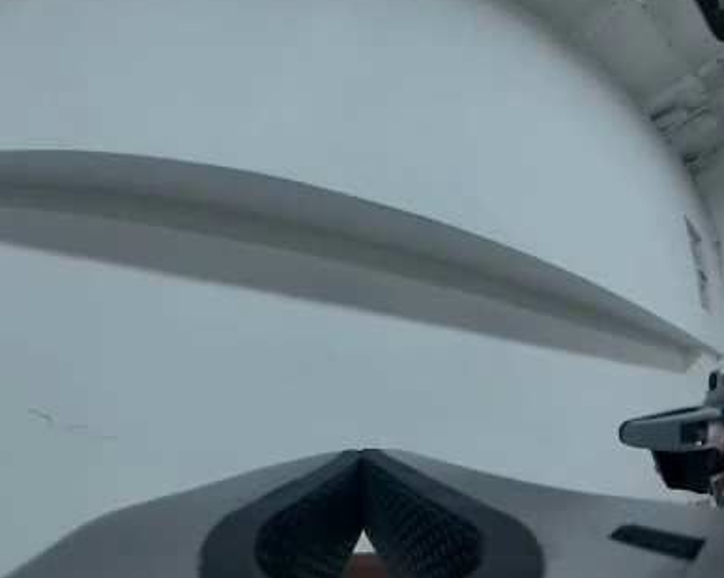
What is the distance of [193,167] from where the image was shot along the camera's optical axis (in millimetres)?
417

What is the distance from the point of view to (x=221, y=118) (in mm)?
434

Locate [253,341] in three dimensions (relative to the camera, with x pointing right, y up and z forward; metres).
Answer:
(-0.214, -0.101, 0.526)

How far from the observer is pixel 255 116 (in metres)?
0.452

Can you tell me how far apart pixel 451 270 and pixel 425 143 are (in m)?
0.303

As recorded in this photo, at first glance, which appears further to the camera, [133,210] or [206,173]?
[133,210]

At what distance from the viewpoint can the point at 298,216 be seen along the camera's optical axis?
554 mm

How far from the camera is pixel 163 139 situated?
0.398 metres

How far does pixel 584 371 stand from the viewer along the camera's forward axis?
0.751 m

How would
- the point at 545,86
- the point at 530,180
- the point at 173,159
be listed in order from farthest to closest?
the point at 545,86
the point at 530,180
the point at 173,159

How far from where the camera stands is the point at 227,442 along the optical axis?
46.5 centimetres

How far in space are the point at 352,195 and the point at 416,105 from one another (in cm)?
29.5

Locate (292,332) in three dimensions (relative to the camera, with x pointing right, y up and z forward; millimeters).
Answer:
(-139, -85, 550)

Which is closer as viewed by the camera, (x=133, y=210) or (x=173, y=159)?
(x=173, y=159)

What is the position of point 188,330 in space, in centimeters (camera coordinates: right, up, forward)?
(-34.1, -7.6, 49.6)

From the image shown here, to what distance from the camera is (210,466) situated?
443 millimetres

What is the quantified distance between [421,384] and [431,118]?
23.02 inches

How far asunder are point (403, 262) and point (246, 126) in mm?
427

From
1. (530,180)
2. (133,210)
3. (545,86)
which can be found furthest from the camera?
(545,86)

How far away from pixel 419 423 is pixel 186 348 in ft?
1.688

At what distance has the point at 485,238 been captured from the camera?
527 mm

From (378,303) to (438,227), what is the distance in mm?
206
